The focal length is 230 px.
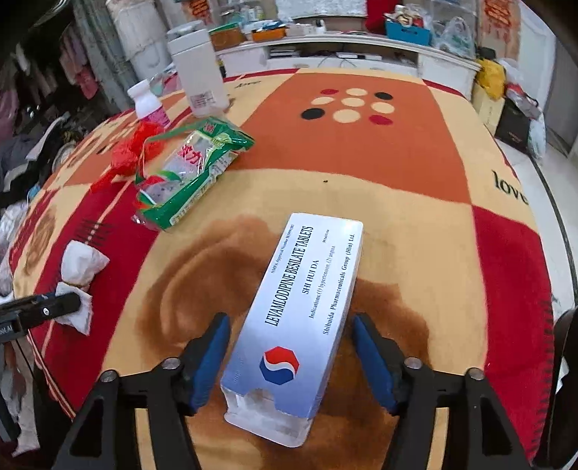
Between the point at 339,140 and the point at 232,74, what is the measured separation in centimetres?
188.7

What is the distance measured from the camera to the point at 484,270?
11.8 cm

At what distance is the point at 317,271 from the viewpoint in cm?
11.7

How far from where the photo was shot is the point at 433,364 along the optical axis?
9.3 cm

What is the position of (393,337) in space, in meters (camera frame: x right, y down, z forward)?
(0.057, 0.055, 0.108)

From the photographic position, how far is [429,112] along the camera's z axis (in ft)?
0.806

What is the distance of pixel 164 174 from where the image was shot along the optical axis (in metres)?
0.197

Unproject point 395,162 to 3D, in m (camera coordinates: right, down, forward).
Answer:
(0.096, -0.068, 0.188)

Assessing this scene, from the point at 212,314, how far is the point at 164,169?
152 mm

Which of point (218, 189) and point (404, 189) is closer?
point (404, 189)

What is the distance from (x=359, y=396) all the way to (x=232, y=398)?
6.4 cm

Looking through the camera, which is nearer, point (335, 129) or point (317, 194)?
point (317, 194)

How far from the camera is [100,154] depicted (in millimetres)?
380

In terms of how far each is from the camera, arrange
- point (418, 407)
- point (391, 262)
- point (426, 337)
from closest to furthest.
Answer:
1. point (418, 407)
2. point (426, 337)
3. point (391, 262)

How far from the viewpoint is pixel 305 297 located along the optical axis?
111mm

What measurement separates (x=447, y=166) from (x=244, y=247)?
197mm

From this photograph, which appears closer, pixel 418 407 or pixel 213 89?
pixel 418 407

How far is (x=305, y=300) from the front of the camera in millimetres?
110

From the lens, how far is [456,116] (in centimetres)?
24.1

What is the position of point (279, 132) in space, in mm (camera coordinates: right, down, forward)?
(-10, -113, 239)

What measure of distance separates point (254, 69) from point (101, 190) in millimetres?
1711

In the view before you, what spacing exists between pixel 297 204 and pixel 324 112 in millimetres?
155

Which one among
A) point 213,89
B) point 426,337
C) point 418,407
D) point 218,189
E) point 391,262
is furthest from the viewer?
point 213,89
